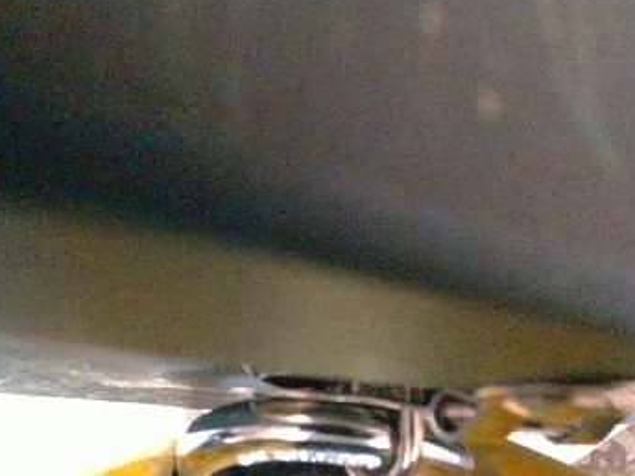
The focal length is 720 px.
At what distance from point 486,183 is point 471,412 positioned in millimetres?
35

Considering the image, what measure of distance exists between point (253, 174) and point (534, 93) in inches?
0.84

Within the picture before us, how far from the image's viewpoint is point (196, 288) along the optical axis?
4.9cm

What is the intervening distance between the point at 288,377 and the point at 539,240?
1.22 inches

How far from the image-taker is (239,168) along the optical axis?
0.042 metres

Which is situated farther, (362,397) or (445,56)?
(362,397)

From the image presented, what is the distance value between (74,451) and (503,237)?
27.9 centimetres

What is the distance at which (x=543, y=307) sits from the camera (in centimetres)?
5.2

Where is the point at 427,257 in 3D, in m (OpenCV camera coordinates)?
(0.007, 0.001, 0.047)

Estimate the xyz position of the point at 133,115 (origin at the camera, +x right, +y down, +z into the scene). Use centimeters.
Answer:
(-1.0, -0.7, 4.0)

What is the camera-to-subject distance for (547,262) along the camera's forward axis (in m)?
0.049

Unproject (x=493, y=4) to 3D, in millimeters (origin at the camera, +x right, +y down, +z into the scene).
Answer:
(12, -16, 50)

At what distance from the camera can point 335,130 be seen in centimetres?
4.4

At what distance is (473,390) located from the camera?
0.075 metres

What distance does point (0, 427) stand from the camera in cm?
25.9

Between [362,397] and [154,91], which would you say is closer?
[154,91]

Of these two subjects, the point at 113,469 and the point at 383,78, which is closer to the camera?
the point at 383,78

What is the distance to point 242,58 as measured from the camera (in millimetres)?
43

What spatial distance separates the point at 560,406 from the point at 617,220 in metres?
0.031

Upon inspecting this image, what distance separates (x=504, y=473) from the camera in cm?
7.8

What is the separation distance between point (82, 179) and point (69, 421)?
25.9cm
